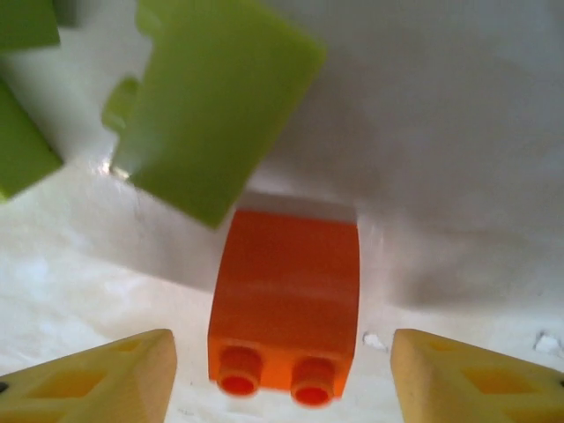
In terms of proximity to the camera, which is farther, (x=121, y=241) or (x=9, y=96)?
(x=121, y=241)

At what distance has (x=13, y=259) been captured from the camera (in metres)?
0.11

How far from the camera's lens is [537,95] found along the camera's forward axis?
0.07 meters

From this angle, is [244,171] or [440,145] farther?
[440,145]

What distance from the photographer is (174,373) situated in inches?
3.67

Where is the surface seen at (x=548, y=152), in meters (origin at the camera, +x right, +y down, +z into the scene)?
(0.059, -0.014, 0.076)

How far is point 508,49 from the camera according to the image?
0.218ft

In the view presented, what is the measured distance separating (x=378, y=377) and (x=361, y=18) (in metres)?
0.11

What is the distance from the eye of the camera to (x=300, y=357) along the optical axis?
73 mm

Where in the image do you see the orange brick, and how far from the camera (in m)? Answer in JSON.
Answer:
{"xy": [287, 299], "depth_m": 0.076}

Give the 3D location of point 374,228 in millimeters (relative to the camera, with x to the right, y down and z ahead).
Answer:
(24, 3, 89)

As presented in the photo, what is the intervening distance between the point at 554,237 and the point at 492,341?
39 mm

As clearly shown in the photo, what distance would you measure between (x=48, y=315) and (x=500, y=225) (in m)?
0.14

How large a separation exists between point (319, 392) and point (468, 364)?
0.03m

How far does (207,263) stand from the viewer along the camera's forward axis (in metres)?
0.10

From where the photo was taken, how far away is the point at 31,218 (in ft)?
0.32

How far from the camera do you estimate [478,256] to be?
0.298 ft

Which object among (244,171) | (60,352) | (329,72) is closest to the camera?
(244,171)
